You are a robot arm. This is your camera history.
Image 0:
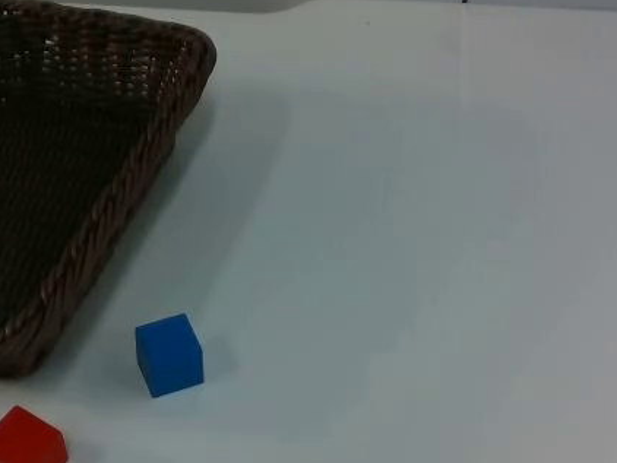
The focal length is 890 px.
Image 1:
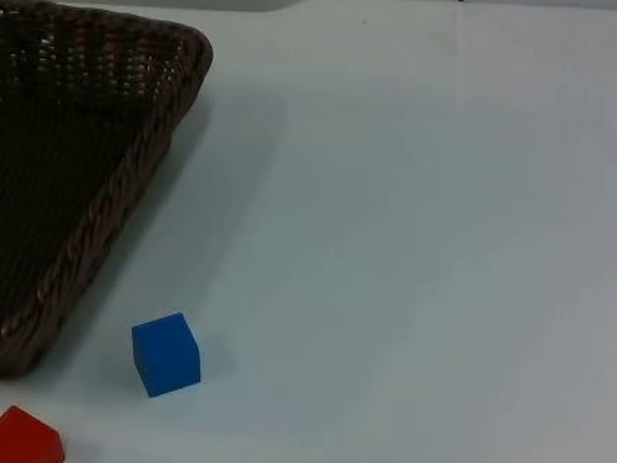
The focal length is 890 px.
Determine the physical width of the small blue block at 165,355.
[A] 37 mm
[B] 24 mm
A
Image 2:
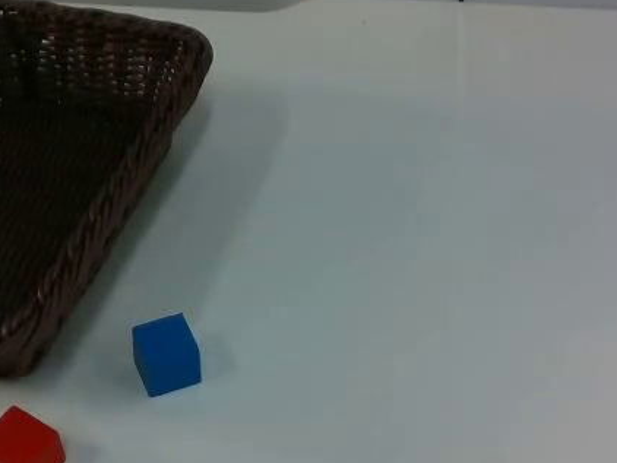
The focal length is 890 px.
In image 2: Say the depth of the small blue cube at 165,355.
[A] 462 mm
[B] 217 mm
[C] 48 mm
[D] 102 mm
A
